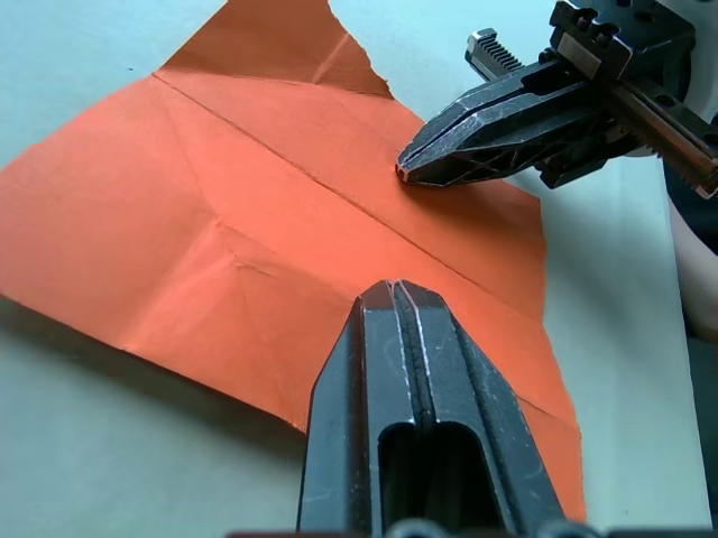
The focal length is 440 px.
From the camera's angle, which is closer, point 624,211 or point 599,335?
point 599,335

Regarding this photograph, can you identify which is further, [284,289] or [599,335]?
[599,335]

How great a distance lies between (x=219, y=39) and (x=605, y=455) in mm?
169

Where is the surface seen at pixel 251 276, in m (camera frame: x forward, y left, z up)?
(0.097, 0.024, -0.002)

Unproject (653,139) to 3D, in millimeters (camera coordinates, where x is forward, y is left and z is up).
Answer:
(137, -92, 40)

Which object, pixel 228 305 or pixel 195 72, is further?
pixel 195 72

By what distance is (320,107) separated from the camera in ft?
0.470

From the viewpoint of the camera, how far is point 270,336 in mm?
91

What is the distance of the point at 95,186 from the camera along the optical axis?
9.2 cm

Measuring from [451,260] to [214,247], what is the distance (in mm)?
77

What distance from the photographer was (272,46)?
0.137m

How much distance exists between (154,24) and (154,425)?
0.357 feet

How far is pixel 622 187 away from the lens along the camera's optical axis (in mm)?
237

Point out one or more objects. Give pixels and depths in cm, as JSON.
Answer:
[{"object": "paper", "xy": [226, 224], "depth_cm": 10.1}]

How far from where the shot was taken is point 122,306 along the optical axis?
0.084 meters

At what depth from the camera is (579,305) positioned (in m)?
0.166

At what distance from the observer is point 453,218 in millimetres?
155

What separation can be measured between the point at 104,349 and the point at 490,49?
0.181m
